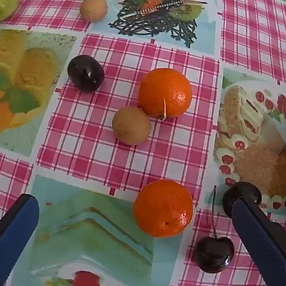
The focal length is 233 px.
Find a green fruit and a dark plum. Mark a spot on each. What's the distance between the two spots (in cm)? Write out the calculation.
Green fruit: pixel (1, 2), depth ≈ 17.6 cm
Dark plum: pixel (86, 73), depth ≈ 15.8 cm
Difference across the image ≈ 12.7 cm
Depth difference = 17.6 - 15.8 = 1.8 cm
Distance = sqrt(difference across the image^2 + depth difference^2) = sqrt(12.7^2 + 1.8^2) = 12.8 cm
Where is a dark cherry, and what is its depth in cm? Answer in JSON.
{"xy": [214, 253], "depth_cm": 12.5}
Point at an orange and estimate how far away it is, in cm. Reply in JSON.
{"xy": [164, 208], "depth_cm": 12.4}
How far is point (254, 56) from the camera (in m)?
0.190
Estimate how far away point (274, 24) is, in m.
0.203
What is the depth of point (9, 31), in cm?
19.7
